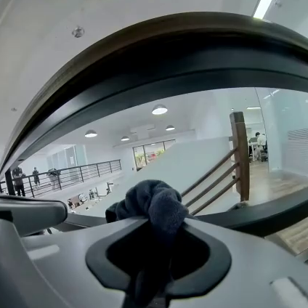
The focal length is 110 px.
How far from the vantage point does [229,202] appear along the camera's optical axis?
1.256m

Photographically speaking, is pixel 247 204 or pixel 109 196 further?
pixel 109 196

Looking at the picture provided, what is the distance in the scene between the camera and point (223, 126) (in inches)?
84.43

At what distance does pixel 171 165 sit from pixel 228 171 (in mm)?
802

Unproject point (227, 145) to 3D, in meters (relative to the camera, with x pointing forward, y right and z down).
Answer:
(1.320, 0.986, -0.140)

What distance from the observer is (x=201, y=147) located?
4.656 ft

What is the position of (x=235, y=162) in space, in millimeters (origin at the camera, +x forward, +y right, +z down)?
(1260, 1097, 95)

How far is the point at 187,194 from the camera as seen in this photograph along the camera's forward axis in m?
1.447

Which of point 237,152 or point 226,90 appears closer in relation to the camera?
point 237,152

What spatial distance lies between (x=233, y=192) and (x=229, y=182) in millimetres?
168

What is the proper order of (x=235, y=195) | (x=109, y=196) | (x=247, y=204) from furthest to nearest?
(x=109, y=196)
(x=235, y=195)
(x=247, y=204)

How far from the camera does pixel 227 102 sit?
2.102 m

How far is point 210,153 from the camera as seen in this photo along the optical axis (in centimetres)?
138.1

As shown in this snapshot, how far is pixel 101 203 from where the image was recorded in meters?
1.918

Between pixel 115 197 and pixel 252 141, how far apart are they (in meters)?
5.070

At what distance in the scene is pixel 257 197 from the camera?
1.123 meters

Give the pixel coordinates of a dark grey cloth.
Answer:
(151, 204)

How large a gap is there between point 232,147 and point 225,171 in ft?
1.148
